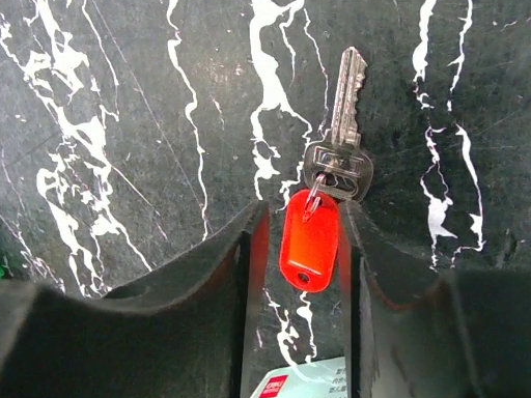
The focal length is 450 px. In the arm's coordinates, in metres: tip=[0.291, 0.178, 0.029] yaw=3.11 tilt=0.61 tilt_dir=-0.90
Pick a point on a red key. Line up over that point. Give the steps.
Red key: at (309, 245)
Where the gripper would land: (314, 195)
Gap right in the image ~ -0.002 m
Gap up in the image ~ -0.021 m
Image right, in the arm's axes = (cos(yaw), sin(yaw)) = (cos(3.11), sin(3.11)) = (-1.000, 0.032)
Image up, in the arm's axes = (-sin(yaw), cos(yaw)) = (-0.032, -1.000)
Move = gap right * image right + gap up * image up = -0.002 * (-1.000, 0.032) + (-0.021) * (-0.032, -1.000) = (0.003, 0.021) m
Target = tip + move = (0.291, 0.178) + (0.003, 0.021) = (0.294, 0.199) m
Distance to move = sqrt(0.003**2 + 0.021**2) = 0.021 m
Lined up already (within 0.02 m)? 0.021 >= 0.02, so no
